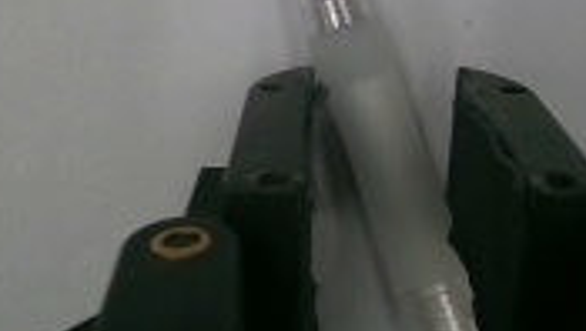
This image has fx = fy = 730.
Q1. Estimate depth: point x=514, y=212. (Unit: inches)
A1. It's about 2.8 in away.

Q2. Depth of point x=88, y=68 from the viewer? (Unit: inches)
A2. It's roughly 4.0 in from the lens.

Q3. what depth is point x=125, y=265 at
(Unit: inches)
A3. That's 2.6 in.

Q4. Which one is less deep in the scene, point x=517, y=128 or point x=222, y=15?
A4. The closer one is point x=517, y=128.

